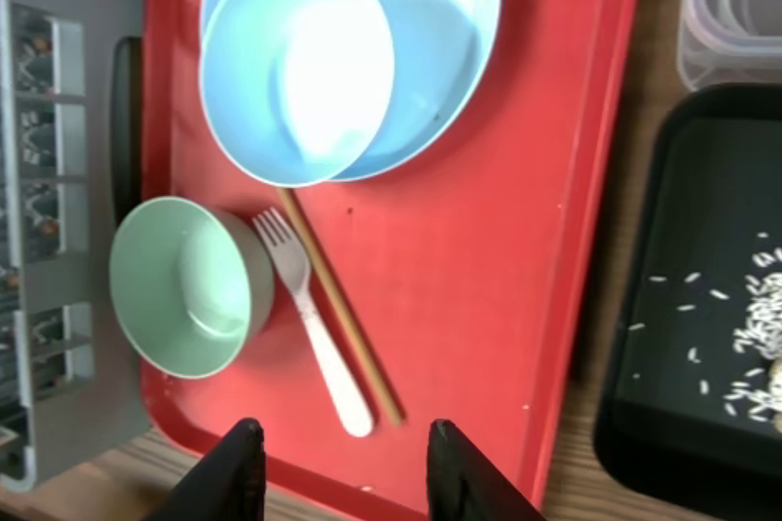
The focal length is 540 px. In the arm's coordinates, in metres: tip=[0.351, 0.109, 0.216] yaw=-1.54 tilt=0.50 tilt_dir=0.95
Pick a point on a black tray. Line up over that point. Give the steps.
Black tray: pixel (743, 168)
Going straight down, the gripper lands at: (507, 262)
Gap right in the image ≈ 0.105 m
Gap up in the image ≈ 0.051 m
Image right, in the arm's axes = (cos(yaw), sin(yaw)) = (cos(-1.54), sin(-1.54)) = (0.031, -1.000)
Image up, in the arm's axes = (-sin(yaw), cos(yaw)) = (1.000, 0.031)
Move = gap right × image right + gap up × image up = 0.105 × (0.031, -1.000) + 0.051 × (1.000, 0.031) = (0.054, -0.103) m
New position = tip + move = (0.351, 0.109) + (0.054, -0.103) = (0.405, 0.006) m
Length of the move = √(0.054² + (-0.103)²) = 0.116 m
Lined up to begin with (within 0.02 m)? 0.116 ≥ 0.02, so no
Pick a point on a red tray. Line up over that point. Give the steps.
Red tray: pixel (454, 238)
Going straight down, the gripper lands at: (507, 262)
Gap right in the image ≈ -0.030 m
Gap up in the image ≈ 0.012 m
Image right, in the arm's axes = (cos(yaw), sin(yaw)) = (cos(-1.54), sin(-1.54)) = (0.031, -1.000)
Image up, in the arm's axes = (-sin(yaw), cos(yaw)) = (1.000, 0.031)
Move = gap right × image right + gap up × image up = -0.030 × (0.031, -1.000) + 0.012 × (1.000, 0.031) = (0.011, 0.030) m
New position = tip + move = (0.351, 0.109) + (0.011, 0.030) = (0.362, 0.139) m
Length of the move = √(0.011² + 0.030²) = 0.032 m
Lined up to begin with (within 0.02 m)? 0.032 ≥ 0.02, so no
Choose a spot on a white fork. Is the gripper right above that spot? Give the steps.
White fork: pixel (281, 241)
Going straight down, the gripper lands at: (507, 262)
Gap right in the image ≈ -0.144 m
Gap up in the image ≈ 0.004 m
Image right, in the arm's axes = (cos(yaw), sin(yaw)) = (cos(-1.54), sin(-1.54)) = (0.031, -1.000)
Image up, in the arm's axes = (-sin(yaw), cos(yaw)) = (1.000, 0.031)
Move = gap right × image right + gap up × image up = -0.144 × (0.031, -1.000) + 0.004 × (1.000, 0.031) = (0.000, 0.144) m
New position = tip + move = (0.351, 0.109) + (0.000, 0.144) = (0.351, 0.253) m
Length of the move = √(0.000² + 0.144²) = 0.144 m
Lined up (within 0.02 m)? 0.144 ≥ 0.02, so no
